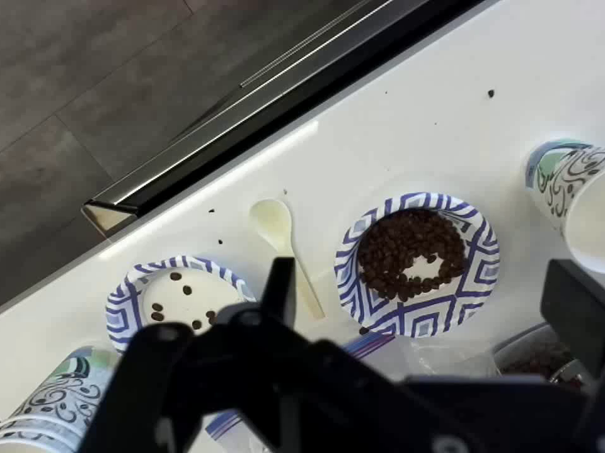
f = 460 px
<question>Between point (359, 189) and point (83, 31), what's closest to the camera?</question>
<answer>point (359, 189)</answer>
<question>Between point (53, 362) and point (140, 88), what's closest to the camera?</question>
<answer>point (53, 362)</answer>
<question>Between point (91, 167) and point (169, 360), what's closest to the camera?</question>
<answer>point (169, 360)</answer>
<question>How far into the scene is point (123, 77), counting from the camera? (in mm) Number only.</question>
<answer>1224</answer>
